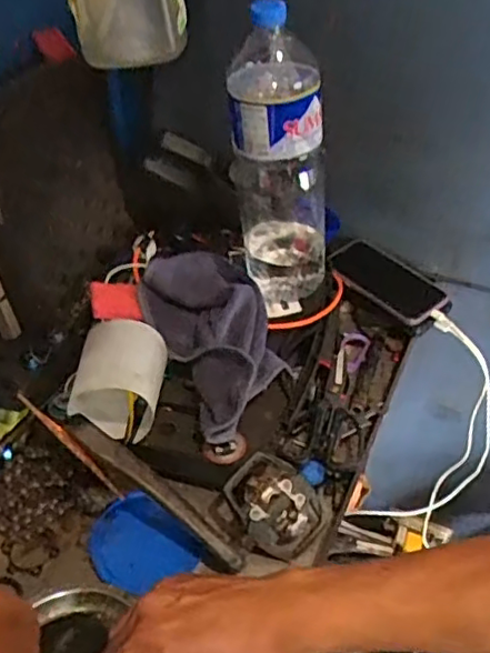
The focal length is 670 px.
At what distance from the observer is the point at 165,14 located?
365 millimetres

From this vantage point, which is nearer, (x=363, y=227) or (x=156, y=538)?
(x=156, y=538)

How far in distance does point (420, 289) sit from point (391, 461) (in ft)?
1.243

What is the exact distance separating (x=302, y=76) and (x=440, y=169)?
0.764ft

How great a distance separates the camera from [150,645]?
0.387 m

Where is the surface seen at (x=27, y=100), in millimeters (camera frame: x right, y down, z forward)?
(-221, -229, 695)

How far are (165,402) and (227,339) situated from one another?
9.3 centimetres

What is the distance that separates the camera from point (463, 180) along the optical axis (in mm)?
825

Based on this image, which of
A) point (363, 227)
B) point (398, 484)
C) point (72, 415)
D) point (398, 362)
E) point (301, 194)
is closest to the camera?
point (72, 415)

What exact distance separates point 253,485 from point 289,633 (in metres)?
0.215

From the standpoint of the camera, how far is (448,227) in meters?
0.898

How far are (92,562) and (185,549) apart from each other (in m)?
0.085

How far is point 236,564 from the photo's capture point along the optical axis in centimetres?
57.4

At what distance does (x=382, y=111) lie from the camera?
28.53 inches

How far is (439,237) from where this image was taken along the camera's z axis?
0.924 metres

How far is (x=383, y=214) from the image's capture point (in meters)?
0.933

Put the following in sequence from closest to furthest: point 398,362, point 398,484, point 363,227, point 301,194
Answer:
point 301,194
point 398,362
point 363,227
point 398,484

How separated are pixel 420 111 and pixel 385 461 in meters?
0.628

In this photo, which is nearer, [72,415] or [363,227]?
[72,415]

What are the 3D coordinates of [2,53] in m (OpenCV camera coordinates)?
(-0.232, -0.261, 0.659)

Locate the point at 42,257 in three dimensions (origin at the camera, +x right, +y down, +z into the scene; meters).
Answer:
(-0.221, -0.075, 0.737)

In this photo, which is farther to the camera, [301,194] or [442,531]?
[442,531]

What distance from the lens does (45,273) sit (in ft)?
2.432
